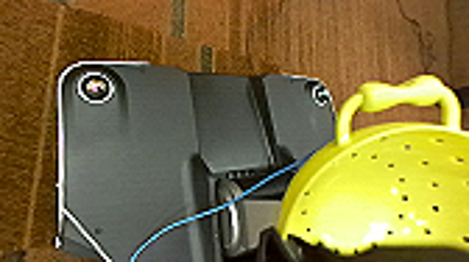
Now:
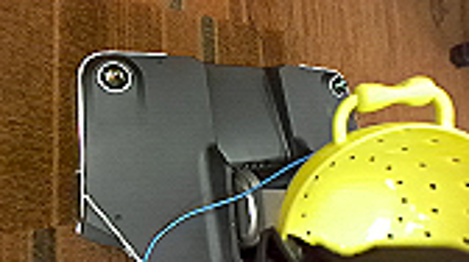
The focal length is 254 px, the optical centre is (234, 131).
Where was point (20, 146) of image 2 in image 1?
[1, 162]
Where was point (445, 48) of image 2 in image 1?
hidden
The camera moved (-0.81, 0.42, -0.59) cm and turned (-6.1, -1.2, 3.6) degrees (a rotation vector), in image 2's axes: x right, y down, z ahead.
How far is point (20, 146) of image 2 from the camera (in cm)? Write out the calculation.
Match in image 1: (1, 162)
Lens distortion: small
Corrected for the turn = (1, 162) rotated by (6.1, 1.2, -3.6) degrees = (14, 148)
Shift in x = 14 - 20 = -6 px, too small to triangulate
Estimated depth: about 59.3 cm
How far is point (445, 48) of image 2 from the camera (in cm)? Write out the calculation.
Match in image 1: hidden, so can't triangulate
Estimated depth: about 152.9 cm
